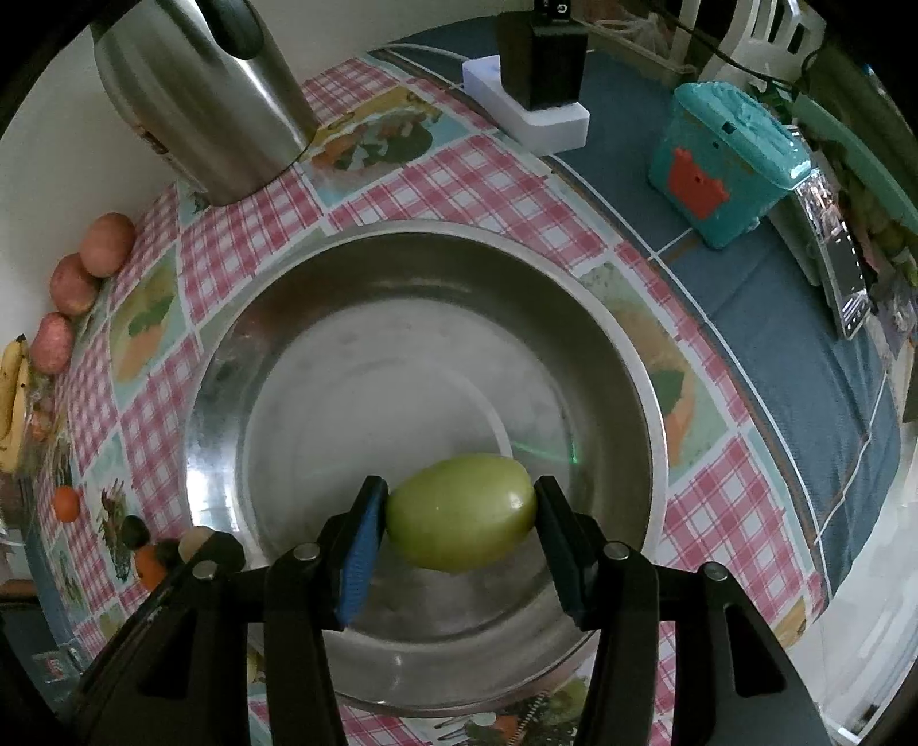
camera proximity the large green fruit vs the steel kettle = the large green fruit
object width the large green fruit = 1.9 in
